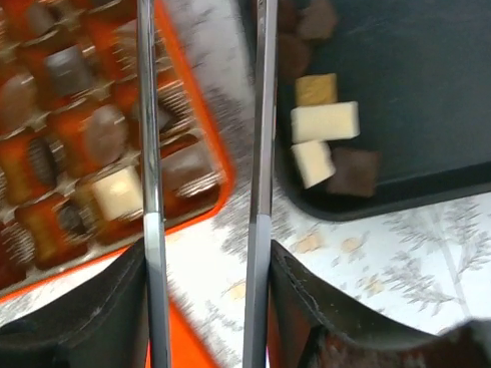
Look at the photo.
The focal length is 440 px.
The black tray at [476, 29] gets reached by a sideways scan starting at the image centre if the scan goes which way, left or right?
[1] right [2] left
[1]
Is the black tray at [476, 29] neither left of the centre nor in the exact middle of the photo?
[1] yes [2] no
[1]
